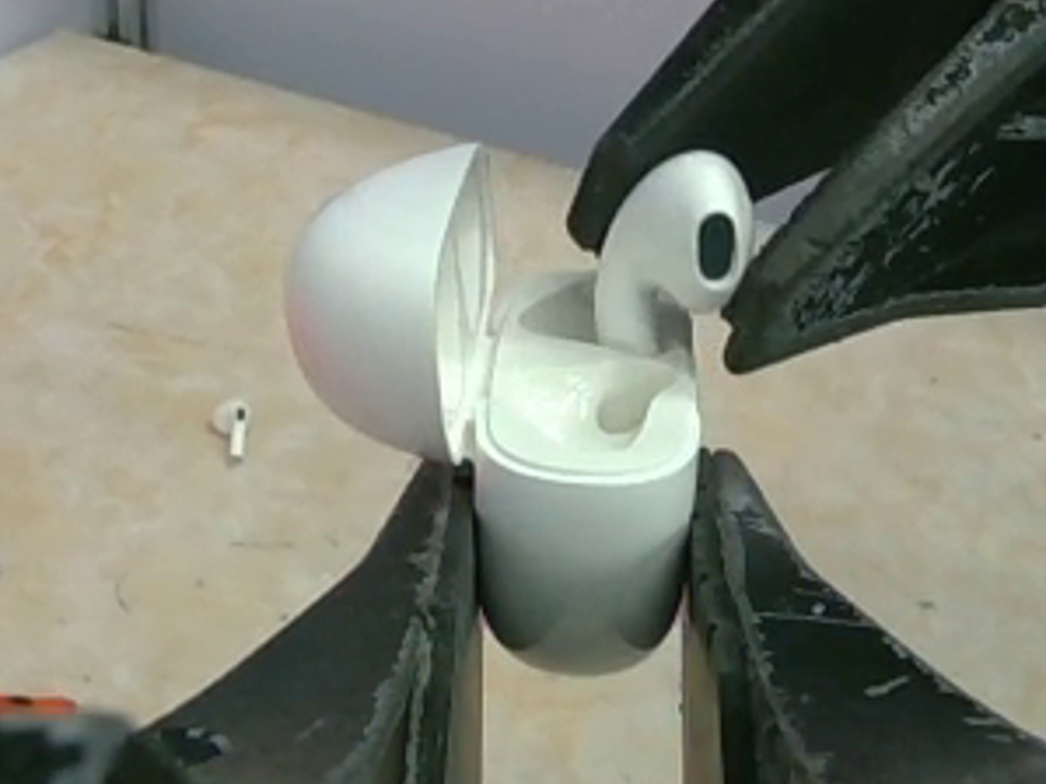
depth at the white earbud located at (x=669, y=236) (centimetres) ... 12.6
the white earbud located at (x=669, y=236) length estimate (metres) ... 0.020
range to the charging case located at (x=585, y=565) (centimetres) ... 11.9
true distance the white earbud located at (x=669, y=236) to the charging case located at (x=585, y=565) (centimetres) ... 3.1
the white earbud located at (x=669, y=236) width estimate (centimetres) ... 1.3
